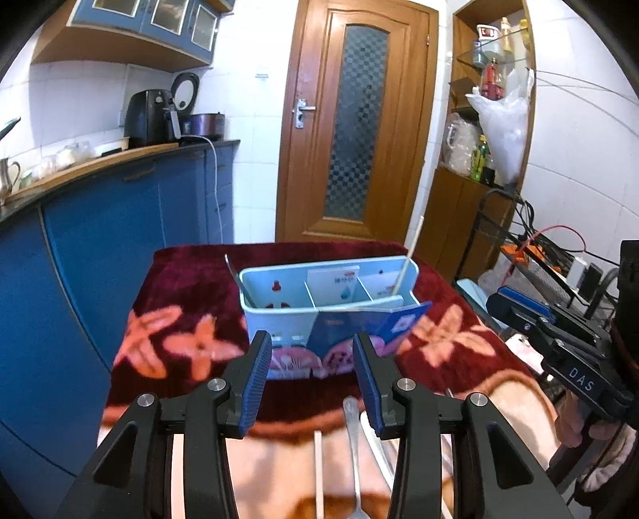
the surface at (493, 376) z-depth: 26.0 cm
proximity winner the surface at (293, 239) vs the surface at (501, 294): the surface at (501, 294)
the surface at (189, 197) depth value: 93.7 cm
